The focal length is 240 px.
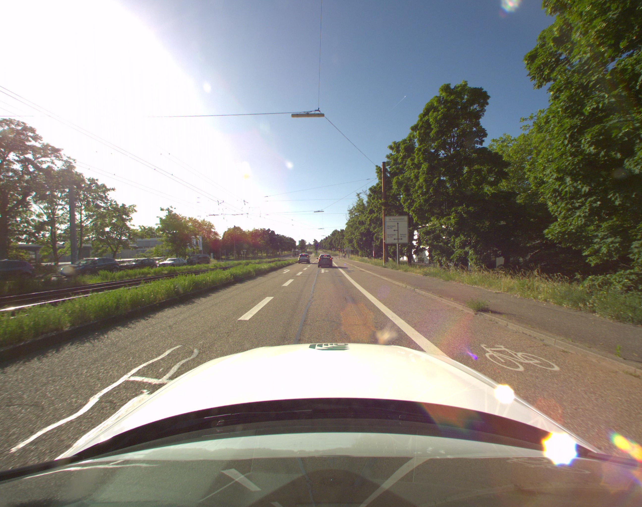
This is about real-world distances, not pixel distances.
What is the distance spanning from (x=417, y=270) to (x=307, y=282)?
7398mm

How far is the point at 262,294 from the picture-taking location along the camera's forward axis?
8.83 metres

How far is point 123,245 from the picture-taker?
1332 inches

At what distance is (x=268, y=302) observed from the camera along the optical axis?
7.44 meters

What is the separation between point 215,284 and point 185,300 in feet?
9.66

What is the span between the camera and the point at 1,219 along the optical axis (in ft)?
64.7

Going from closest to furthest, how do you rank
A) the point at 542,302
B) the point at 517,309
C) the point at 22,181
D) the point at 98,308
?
1. the point at 98,308
2. the point at 517,309
3. the point at 542,302
4. the point at 22,181

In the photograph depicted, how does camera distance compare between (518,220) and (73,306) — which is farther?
(518,220)

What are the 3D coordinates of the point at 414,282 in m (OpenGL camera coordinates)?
(4.29, -1.45, -11.51)

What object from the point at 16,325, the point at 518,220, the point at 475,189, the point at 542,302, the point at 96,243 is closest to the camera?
the point at 16,325

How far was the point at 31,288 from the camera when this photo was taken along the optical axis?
34.4 feet

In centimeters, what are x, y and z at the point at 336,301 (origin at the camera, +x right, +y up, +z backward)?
(35, -153, -749)

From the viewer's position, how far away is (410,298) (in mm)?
7805

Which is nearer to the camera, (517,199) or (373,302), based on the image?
(373,302)

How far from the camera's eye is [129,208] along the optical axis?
120 ft

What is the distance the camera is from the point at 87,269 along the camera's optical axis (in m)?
20.4

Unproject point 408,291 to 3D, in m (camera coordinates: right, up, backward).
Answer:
(3.25, -1.53, -9.42)

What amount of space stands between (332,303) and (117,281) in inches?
543

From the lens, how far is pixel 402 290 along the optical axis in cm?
966

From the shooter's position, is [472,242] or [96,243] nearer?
[472,242]

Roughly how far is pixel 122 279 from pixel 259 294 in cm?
1196

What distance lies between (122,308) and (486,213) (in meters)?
16.4

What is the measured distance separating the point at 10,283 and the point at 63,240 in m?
23.4
